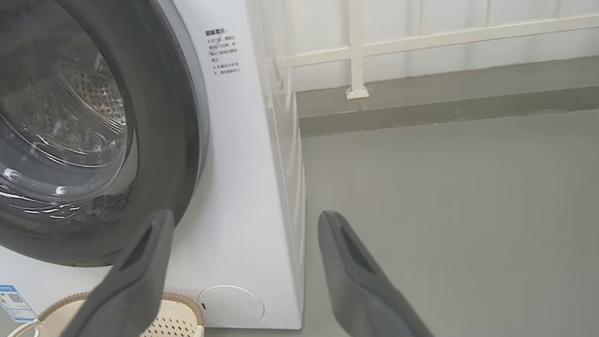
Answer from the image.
Question: Which sits closer to the camera, the spot at (337, 22) or the spot at (205, 42), in this frame?
Answer: The spot at (205, 42).

Question: Which is further off, the spot at (564, 335) or the spot at (242, 207)?
Answer: The spot at (564, 335).

Question: Check whether the distance from the camera to the spot at (260, 215) is below 0.2m. True or false?
Answer: False.

Question: how far away is the spot at (117, 13) from the camera in this shot
(Unit: m)
Answer: 0.321m.

Question: distance the spot at (117, 13) and the spot at (242, 207)
(Unit: m)
Answer: 0.269m.

Question: Tell me the distance from the viewpoint to the spot at (296, 318). (Unit: m)
Answer: 0.600m.

